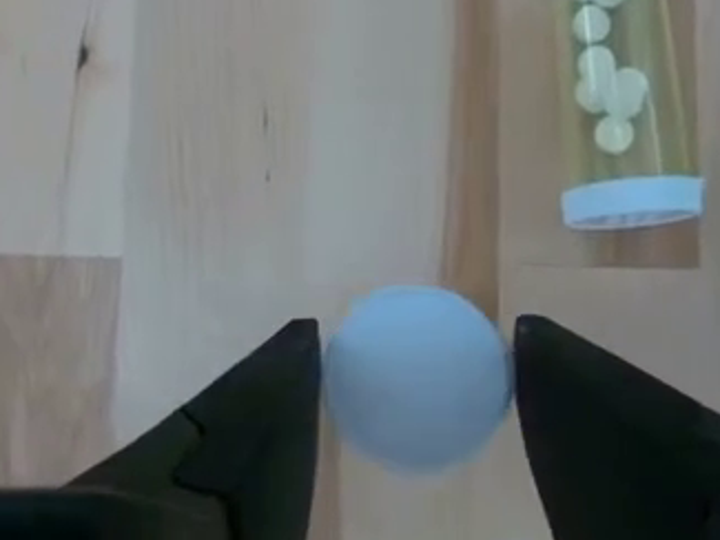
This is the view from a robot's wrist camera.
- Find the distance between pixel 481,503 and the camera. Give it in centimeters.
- Around 15.8 cm
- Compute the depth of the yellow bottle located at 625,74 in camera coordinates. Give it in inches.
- Around 5.9 in
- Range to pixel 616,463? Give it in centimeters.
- Around 7.5 cm
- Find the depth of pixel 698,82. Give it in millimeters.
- Around 156 mm
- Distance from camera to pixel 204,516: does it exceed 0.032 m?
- Yes
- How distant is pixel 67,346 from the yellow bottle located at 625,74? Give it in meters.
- Around 0.140 m
